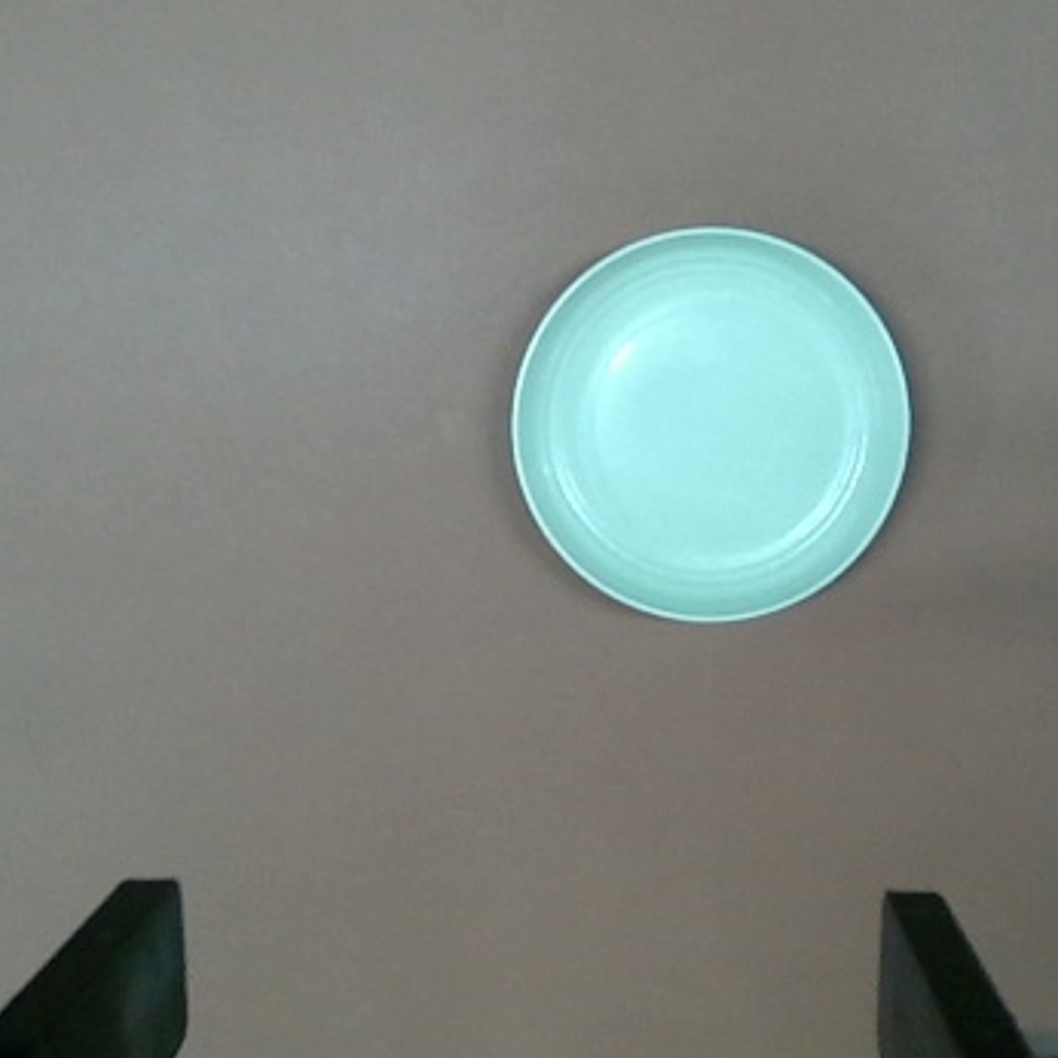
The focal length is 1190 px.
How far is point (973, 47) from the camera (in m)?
0.58
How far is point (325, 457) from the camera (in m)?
0.64
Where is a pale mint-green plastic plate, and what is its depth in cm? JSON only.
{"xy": [710, 414], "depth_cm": 61.7}
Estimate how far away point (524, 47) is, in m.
0.60
